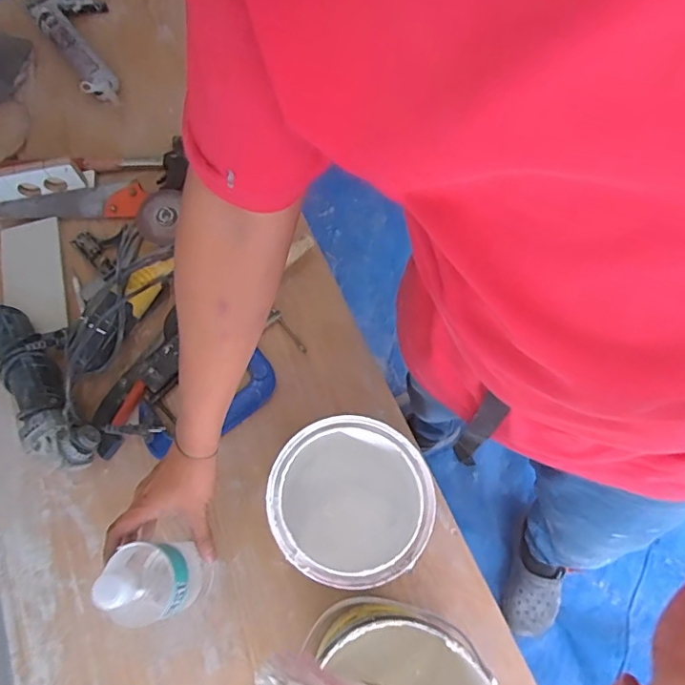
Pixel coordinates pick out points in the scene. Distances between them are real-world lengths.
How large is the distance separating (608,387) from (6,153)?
1.099 m

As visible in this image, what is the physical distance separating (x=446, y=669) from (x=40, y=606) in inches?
20.48

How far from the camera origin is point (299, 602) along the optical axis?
2.233ft

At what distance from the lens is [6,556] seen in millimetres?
692

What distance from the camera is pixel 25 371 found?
0.717 metres

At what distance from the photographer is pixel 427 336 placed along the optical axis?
20.49 inches

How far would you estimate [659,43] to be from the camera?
0.574 feet

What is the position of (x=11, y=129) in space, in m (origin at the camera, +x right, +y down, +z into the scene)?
(-0.635, -0.409, 0.978)

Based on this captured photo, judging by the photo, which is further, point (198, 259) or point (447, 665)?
point (447, 665)

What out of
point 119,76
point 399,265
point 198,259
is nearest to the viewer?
point 198,259

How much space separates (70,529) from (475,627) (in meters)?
0.545

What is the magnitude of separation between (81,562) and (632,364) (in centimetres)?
70.3

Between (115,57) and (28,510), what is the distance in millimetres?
848

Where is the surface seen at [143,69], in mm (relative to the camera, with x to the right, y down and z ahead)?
(-390, -534, 1020)

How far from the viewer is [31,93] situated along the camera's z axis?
101.0 cm

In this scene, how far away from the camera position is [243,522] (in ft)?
2.367

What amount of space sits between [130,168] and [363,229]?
0.804m

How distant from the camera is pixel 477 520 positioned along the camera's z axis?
1.286 m

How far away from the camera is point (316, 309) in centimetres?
83.6

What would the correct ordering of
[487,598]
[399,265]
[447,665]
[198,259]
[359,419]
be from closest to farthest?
[198,259], [359,419], [447,665], [487,598], [399,265]

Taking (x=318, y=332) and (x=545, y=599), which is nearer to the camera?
(x=318, y=332)

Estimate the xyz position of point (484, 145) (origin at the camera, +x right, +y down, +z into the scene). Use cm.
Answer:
(6.1, -8.6, 24.2)

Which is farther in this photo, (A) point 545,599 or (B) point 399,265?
(B) point 399,265
